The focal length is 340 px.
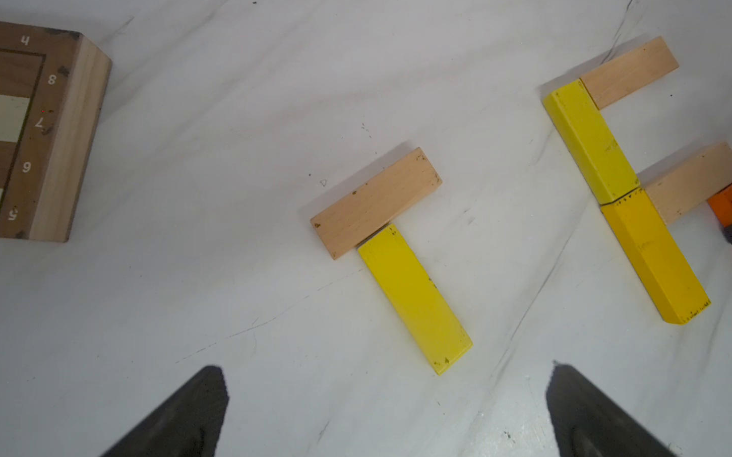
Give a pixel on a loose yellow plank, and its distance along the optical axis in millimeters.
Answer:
[415,298], 220 millimeters

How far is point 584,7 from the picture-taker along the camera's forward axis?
10.57 inches

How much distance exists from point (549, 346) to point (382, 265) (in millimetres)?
130

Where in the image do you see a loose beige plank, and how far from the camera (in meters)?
[376,204], 0.225 meters

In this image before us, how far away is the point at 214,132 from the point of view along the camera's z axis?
0.24 metres

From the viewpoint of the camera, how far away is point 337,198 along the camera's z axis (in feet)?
0.78

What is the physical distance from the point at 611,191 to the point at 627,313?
0.08 metres

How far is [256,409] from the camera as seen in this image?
0.730 feet

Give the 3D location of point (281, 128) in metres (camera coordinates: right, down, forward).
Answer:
(-0.060, -0.068, 0.242)

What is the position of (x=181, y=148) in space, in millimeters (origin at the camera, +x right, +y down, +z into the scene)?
(-125, -52, 237)

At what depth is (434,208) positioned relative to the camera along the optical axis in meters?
0.24

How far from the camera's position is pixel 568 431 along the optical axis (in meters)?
0.09

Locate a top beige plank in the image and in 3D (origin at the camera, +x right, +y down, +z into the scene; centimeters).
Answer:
(629,71), at (21.2, -11.8, 24.9)

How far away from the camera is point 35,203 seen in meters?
0.20

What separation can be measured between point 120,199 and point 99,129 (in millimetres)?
49

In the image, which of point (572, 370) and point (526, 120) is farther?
point (526, 120)

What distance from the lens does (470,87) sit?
0.25 meters

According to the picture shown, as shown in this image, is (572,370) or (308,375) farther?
(308,375)

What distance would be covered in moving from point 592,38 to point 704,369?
0.834 ft
